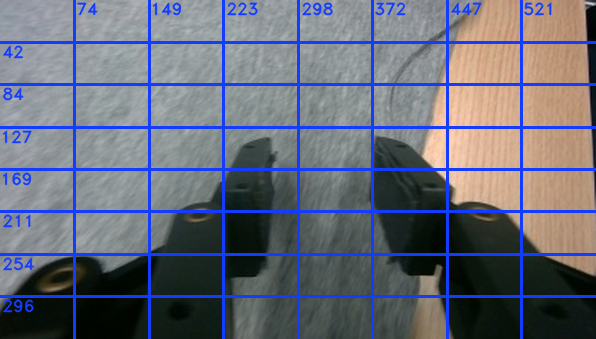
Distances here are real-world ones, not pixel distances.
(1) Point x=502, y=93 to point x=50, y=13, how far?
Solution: 20.3 cm.
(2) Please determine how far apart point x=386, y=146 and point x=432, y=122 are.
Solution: 4.0 cm.
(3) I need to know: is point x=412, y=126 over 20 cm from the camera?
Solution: No.
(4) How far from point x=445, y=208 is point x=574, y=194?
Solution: 7.8 cm.
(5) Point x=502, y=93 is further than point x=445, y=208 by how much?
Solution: 5.7 cm.
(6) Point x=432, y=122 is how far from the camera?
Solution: 11.9 cm.
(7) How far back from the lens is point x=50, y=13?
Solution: 14.4 cm.
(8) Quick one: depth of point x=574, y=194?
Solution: 11.1 cm.
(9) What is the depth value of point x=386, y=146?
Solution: 9.1 cm.
